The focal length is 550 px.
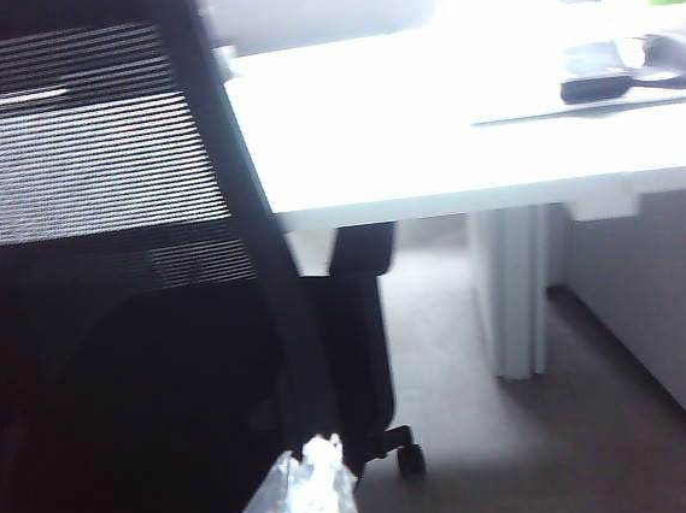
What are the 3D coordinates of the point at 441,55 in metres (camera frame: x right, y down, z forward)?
(0.181, -0.368, 1.000)

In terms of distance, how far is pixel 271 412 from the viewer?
60.3cm

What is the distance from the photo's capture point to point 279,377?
1.987ft

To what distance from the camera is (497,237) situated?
3.799ft

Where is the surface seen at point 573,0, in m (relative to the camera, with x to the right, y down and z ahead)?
(0.459, -0.511, 1.084)

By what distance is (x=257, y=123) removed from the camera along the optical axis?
0.812m

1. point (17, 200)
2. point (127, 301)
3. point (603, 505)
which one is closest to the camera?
point (17, 200)

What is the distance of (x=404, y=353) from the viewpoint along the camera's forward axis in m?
1.507

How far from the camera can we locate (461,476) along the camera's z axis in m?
1.158

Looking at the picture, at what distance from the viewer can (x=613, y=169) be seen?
0.509 metres

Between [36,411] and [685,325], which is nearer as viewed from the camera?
[36,411]

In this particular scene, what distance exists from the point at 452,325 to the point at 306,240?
2.506ft

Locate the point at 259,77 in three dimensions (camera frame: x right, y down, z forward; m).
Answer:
(-0.165, -0.355, 1.086)

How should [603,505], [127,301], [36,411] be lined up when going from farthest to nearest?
[603,505] → [36,411] → [127,301]

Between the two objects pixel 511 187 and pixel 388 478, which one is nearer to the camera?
pixel 511 187

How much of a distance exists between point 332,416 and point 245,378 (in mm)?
109

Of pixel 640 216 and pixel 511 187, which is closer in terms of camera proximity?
pixel 511 187

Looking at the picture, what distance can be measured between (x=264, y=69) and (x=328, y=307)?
2.052ft

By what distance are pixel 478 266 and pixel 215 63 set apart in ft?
3.852

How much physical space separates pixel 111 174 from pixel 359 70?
0.648 m

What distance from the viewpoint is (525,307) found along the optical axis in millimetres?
1254

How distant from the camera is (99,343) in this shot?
60.0cm

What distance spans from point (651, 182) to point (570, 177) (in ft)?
0.250
